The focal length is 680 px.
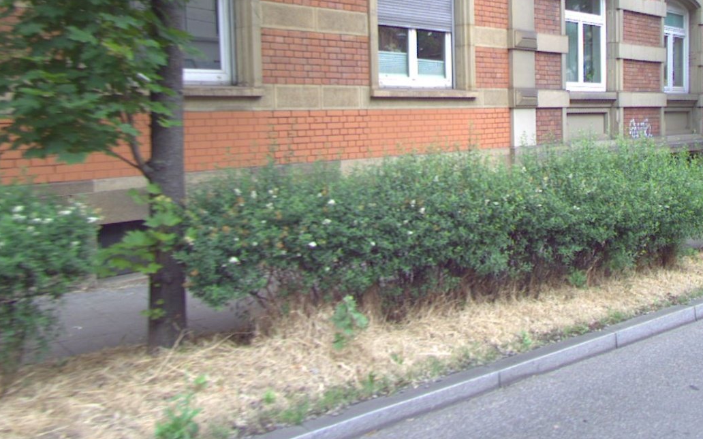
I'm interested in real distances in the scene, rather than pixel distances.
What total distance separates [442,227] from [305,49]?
3.88 meters

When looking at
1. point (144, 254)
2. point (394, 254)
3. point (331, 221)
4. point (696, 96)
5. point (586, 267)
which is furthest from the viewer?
point (696, 96)

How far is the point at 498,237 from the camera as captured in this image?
551 centimetres

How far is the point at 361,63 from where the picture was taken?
28.5ft

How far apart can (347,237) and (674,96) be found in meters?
12.3

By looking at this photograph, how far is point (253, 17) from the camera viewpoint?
25.1 feet

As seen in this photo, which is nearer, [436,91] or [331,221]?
[331,221]

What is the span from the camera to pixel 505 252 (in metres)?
5.55

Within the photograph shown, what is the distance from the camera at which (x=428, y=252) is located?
5069 millimetres

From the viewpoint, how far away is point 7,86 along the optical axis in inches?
148

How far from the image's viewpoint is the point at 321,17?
825 centimetres

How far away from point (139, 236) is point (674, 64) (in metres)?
13.9

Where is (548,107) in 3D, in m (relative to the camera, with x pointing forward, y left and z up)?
(11.30, -3.40, 1.85)

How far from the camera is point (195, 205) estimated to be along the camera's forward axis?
439 centimetres

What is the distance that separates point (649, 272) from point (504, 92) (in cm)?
403

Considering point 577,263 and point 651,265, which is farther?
point 651,265

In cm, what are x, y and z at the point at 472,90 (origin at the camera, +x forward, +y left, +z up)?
(993, -183, 186)

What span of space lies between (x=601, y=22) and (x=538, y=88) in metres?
2.91

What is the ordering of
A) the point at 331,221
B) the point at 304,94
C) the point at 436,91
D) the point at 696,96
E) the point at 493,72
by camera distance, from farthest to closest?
the point at 696,96
the point at 493,72
the point at 436,91
the point at 304,94
the point at 331,221

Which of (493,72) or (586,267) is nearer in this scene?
(586,267)

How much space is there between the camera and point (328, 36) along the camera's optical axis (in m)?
8.32

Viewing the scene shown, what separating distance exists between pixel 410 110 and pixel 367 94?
815mm

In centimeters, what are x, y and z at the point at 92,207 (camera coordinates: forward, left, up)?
(372, 136, 7)
